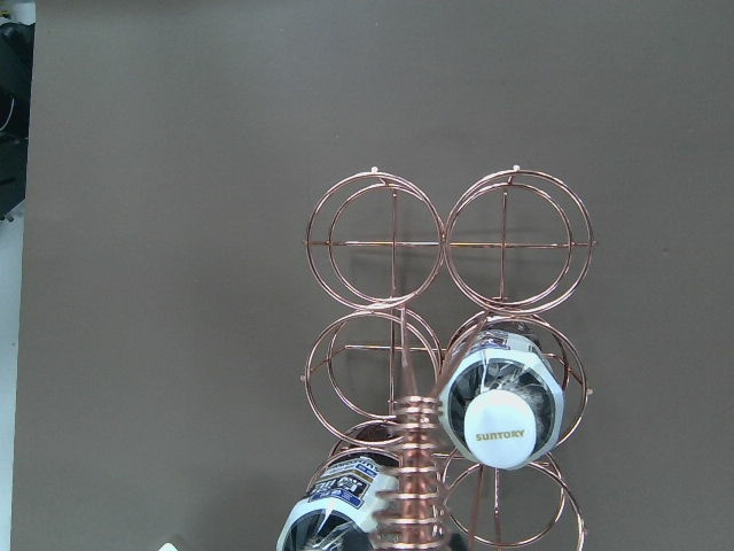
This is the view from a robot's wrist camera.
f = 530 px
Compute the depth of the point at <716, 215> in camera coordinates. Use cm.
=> About 42.7cm.
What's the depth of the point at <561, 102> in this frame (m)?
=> About 0.440m.
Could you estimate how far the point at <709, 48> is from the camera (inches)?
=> About 16.9in.
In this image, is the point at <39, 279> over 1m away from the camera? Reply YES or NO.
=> NO.
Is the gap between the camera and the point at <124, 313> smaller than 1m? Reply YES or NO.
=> YES.
